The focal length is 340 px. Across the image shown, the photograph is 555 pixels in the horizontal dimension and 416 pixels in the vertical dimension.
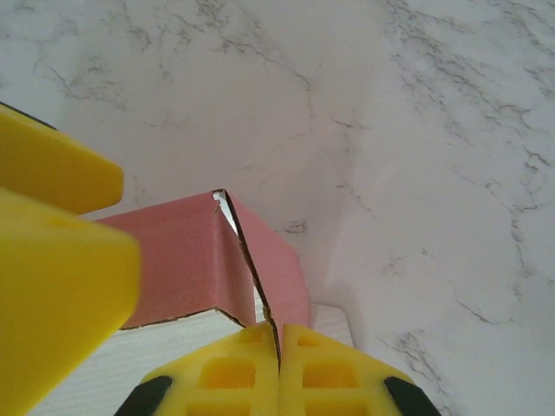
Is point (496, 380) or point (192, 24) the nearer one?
point (496, 380)

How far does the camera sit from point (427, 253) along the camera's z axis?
0.611 ft

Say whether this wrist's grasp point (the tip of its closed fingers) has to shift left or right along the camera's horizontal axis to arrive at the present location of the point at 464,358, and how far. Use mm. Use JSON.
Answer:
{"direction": "right", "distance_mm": 95}

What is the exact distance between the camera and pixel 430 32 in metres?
0.214

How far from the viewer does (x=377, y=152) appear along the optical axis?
203mm

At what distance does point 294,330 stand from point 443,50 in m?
0.205

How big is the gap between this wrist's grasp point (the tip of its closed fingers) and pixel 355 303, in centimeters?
10.5

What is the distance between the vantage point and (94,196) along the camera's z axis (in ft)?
0.433

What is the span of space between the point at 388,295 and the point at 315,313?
0.135 feet

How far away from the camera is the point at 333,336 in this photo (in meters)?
0.186

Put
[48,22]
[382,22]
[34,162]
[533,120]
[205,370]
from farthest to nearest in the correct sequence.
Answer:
[48,22], [382,22], [533,120], [34,162], [205,370]

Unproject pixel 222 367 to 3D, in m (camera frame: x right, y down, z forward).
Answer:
(-0.011, 0.033, 0.071)

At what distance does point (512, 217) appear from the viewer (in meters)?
0.182

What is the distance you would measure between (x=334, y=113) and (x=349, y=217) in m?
0.068

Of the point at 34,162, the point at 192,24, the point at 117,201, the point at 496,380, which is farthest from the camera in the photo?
the point at 192,24

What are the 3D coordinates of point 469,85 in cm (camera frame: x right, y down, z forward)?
(11.5, -7.5, 20.2)

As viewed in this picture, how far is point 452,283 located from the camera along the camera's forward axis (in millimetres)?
181

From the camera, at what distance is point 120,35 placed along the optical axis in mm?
260

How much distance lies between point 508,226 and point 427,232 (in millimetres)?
41

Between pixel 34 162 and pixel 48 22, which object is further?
pixel 48 22

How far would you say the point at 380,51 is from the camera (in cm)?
21.7

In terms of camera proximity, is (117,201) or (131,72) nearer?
(117,201)

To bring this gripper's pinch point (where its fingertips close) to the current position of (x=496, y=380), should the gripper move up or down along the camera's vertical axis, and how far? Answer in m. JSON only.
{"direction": "down", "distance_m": 0.048}

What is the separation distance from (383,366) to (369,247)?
0.129m

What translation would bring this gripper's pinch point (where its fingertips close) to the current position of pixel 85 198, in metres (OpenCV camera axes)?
(-0.074, -0.041, 0.037)

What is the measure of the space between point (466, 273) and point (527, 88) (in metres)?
0.114

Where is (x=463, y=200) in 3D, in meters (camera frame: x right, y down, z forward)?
(0.104, -0.006, 0.189)
